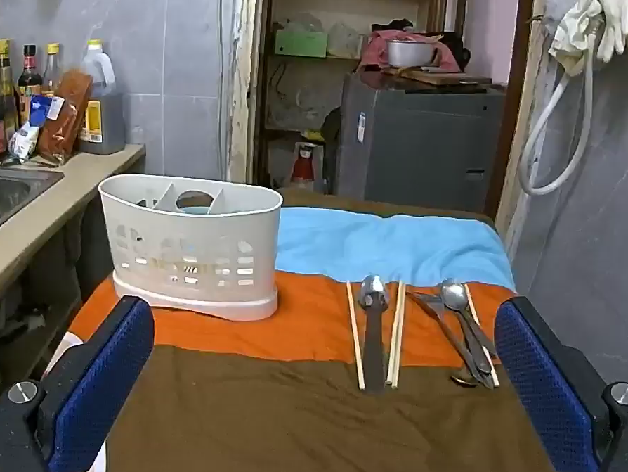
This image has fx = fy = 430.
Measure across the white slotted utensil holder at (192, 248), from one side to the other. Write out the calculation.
Actual size ≈ 13.9 cm
Opposite edges: (183, 310), (193, 178)
Size in pixels = √((193 − 183)² + (310 − 178)²) = 132 px
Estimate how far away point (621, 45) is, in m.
0.647
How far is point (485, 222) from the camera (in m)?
0.685
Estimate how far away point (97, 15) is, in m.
0.849
